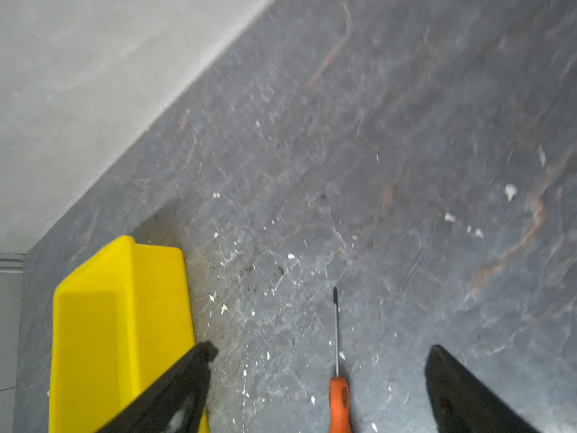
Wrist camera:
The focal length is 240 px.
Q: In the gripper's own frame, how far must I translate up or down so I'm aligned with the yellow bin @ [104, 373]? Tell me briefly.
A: You'd move 9.8 inches down.
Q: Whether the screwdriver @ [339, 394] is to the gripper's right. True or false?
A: True.
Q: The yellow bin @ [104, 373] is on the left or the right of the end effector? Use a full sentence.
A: Aligning the TCP with the yellow bin @ [104, 373] requires a shift to the left.
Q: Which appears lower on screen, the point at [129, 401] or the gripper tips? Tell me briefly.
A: The point at [129, 401] is lower in the camera image.
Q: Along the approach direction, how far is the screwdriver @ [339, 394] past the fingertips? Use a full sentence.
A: Projected onto the approach axis, the distance from the fingertips to the screwdriver @ [339, 394] comes to 2.4 inches.
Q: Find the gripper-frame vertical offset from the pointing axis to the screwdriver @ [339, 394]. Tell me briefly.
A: The gripper should go 5.4 inches down.
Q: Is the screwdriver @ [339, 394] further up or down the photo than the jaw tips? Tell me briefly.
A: The screwdriver @ [339, 394] is further down in the photo.
